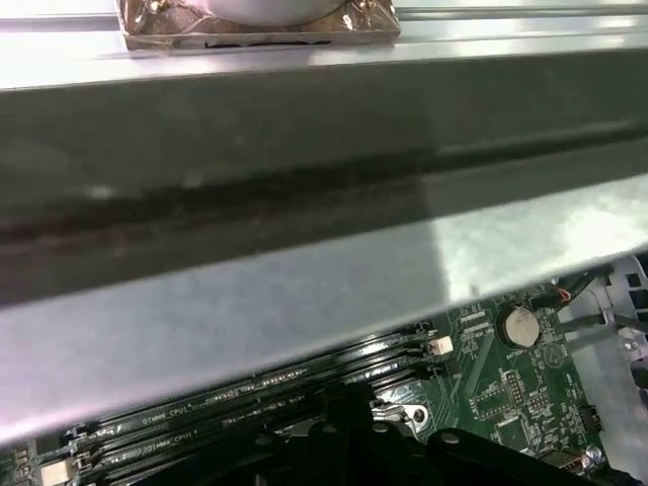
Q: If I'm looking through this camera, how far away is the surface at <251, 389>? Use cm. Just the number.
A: 16.3
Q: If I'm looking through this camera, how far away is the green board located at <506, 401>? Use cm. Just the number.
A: 19.5
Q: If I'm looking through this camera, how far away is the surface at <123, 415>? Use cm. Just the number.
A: 14.1
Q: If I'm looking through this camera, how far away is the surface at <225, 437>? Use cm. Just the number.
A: 15.3
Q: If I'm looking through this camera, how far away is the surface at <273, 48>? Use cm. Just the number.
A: 22.9
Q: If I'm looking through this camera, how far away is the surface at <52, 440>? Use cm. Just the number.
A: 12.7
